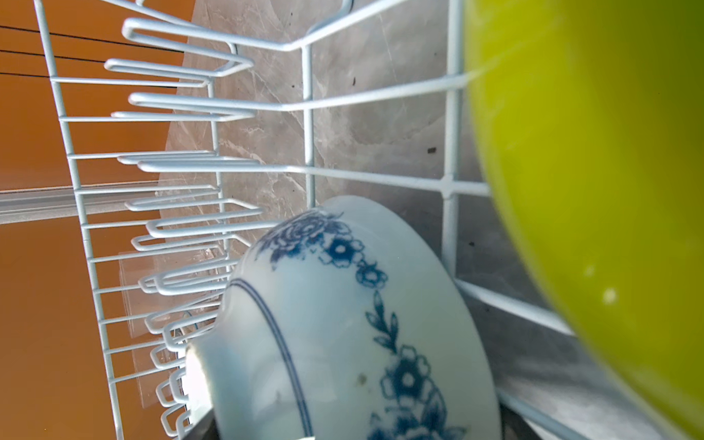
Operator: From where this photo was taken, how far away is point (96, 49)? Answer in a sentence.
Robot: That's 41.7cm.
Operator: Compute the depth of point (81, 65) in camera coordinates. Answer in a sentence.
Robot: The depth is 43.1cm.
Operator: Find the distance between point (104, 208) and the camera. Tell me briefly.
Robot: 72.1cm or so.
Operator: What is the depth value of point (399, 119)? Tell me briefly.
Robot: Close to 14.2cm.
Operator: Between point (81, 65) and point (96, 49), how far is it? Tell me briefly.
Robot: 3.4cm
